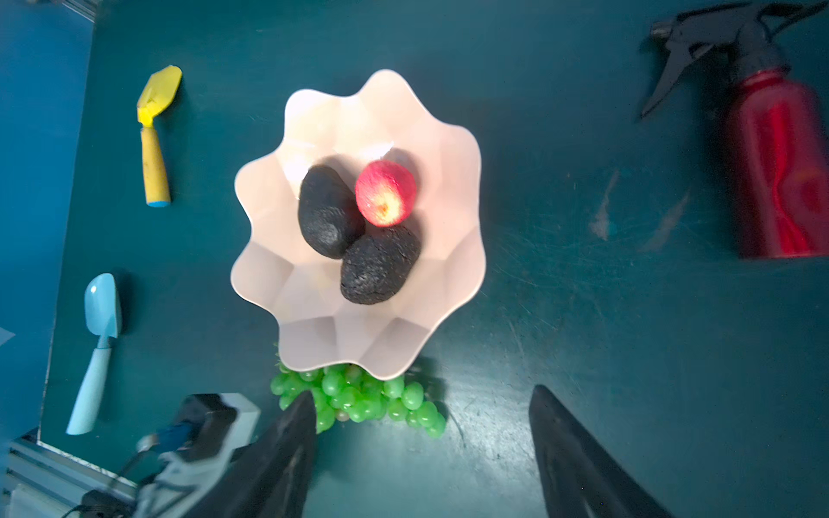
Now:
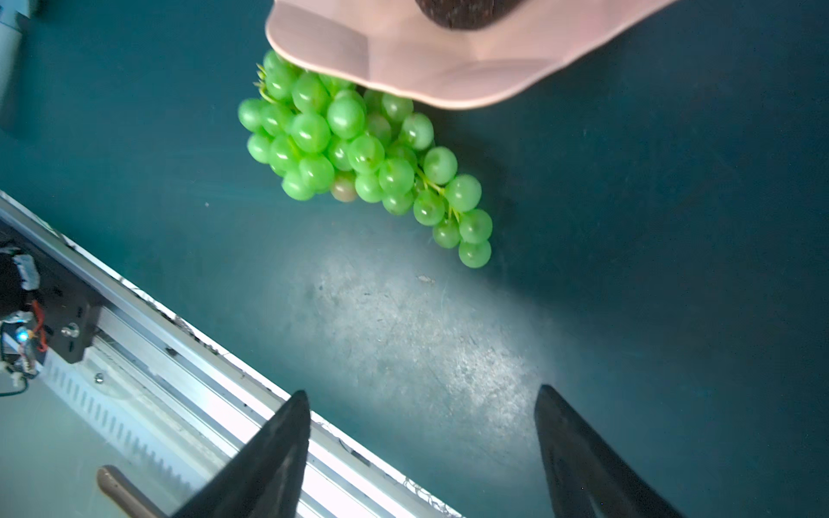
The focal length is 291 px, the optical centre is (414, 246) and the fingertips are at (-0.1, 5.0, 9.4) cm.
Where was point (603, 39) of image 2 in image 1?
[458, 304]
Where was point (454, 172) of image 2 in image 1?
[403, 388]
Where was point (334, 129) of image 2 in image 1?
[327, 393]
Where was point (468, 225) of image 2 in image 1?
[422, 416]
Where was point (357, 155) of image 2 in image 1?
[344, 403]
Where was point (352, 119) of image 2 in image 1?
[336, 384]
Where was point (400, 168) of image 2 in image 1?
[370, 401]
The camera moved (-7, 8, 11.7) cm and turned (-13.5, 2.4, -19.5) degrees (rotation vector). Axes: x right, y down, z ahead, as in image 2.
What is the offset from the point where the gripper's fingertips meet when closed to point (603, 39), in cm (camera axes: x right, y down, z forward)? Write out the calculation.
Same point in image 1: (458, 304)
Lens distortion: small, but non-square pixels can throw off triangulation
Estimated depth ≈ 11.7 cm
Right of the camera ≈ 7.6 cm
Down from the camera ≈ -7.8 cm
From the fingertips = (right, down, depth) − fingertips = (7.6, -7.8, 11.7) − (-0.1, 5.0, 9.4) = (7.7, -12.8, 2.3) cm
If I closed now, would that point be between the fingertips? no
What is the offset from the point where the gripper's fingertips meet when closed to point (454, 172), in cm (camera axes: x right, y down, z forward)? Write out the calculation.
Same point in image 1: (403, 388)
Lens distortion: small, but non-square pixels can throw off triangulation
Estimated depth ≈ 15.5 cm
Right of the camera ≈ 2.1 cm
Down from the camera ≈ -3.6 cm
From the fingertips = (right, down, depth) − fingertips = (2.1, -3.6, 15.5) − (-0.1, 5.0, 9.4) = (2.2, -8.6, 6.1) cm
If I closed now, would that point be between the fingertips? no
